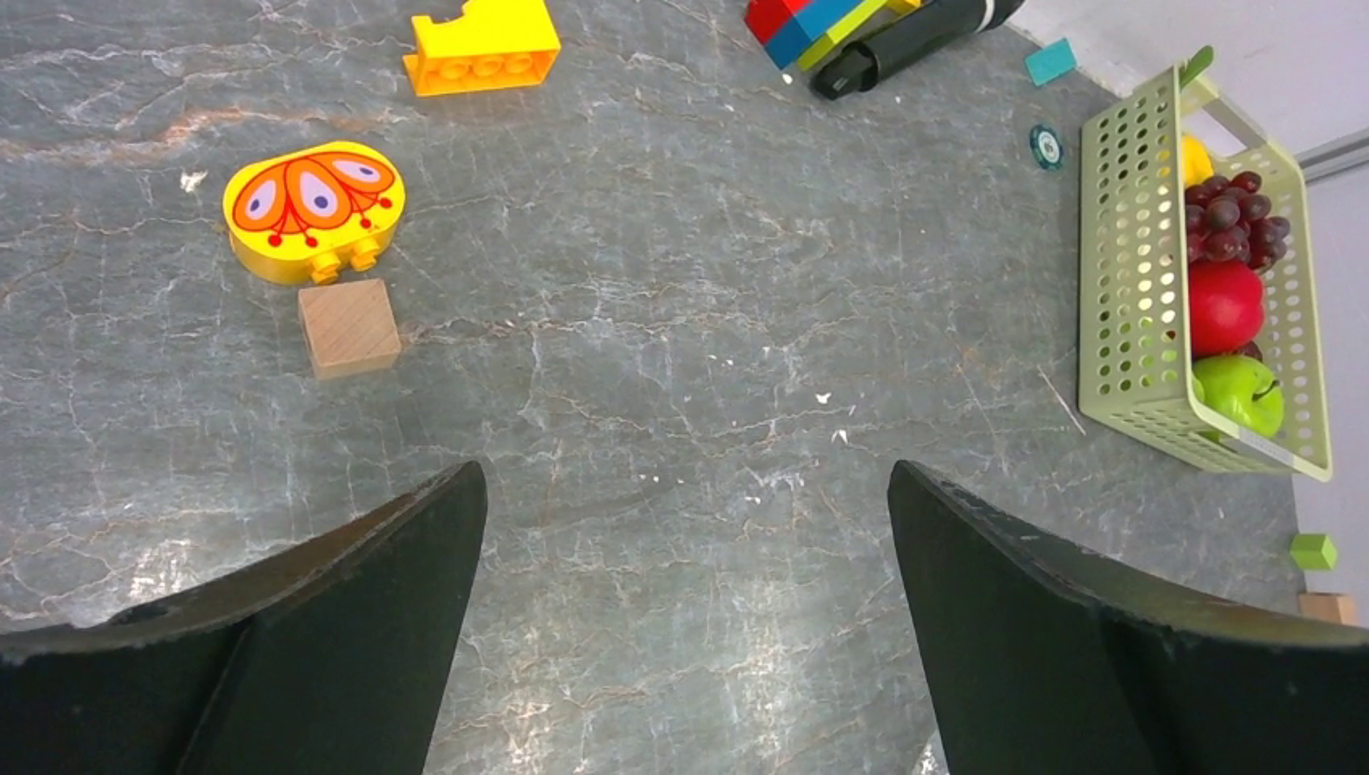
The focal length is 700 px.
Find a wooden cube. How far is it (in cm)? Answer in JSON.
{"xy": [344, 310], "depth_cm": 26.1}
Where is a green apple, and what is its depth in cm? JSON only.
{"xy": [1242, 394], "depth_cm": 52.5}
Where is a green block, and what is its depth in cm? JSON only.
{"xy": [1314, 549], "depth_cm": 64.9}
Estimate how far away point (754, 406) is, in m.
0.38
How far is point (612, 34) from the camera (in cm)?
37.8
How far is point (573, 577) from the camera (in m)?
0.32
